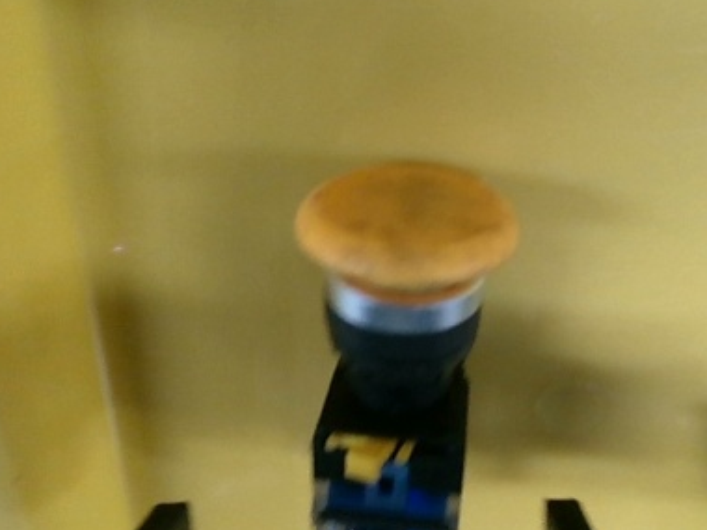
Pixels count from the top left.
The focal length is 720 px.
Input: Which one is closer up, the surface at (235, 179) or the surface at (462, 333)? Return JSON.
Output: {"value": "surface at (462, 333)"}
Input: Which one is closer up, the surface at (293, 337) or the surface at (168, 99)? Return JSON.
Output: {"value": "surface at (168, 99)"}
Input: Which one is closer up, the surface at (149, 69) or the surface at (333, 229)? Return JSON.
Output: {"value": "surface at (333, 229)"}
Input: Please compute the straight-line distance between the surface at (168, 99) and the surface at (235, 179). Give it in centimetres. Return JSON.
Output: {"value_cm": 2.0}
Input: camera to the surface at (374, 320) distance pls
Give it in centimetres. Return JSON.
Output: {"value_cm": 12.1}
